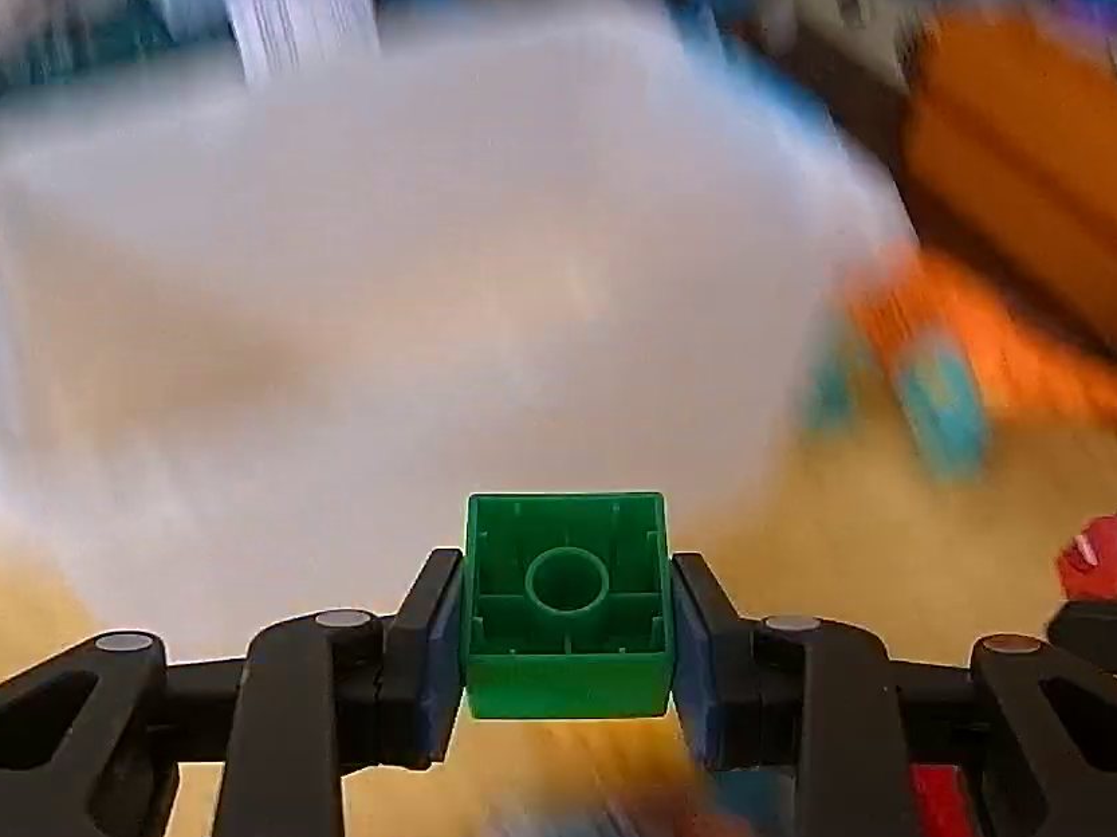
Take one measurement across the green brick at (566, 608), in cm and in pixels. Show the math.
Real size ≈ 3.2 cm
Endpoints: (565, 494), (568, 721)
Apparent size = √((568 − 565)² + (721 − 494)²) = 227 px
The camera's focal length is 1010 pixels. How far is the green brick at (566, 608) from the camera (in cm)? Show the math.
Distance from the camera = focal length × real size / apparent size = 1010 × 3.2 / 227 = 14.2 cm
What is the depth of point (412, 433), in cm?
24.8
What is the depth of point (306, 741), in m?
0.076
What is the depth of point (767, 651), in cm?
10.4
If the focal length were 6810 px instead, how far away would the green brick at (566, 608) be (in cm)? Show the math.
Distance from the camera = focal length × real size / apparent size = 6810 × 3.2 / 227 = 96.0 cm
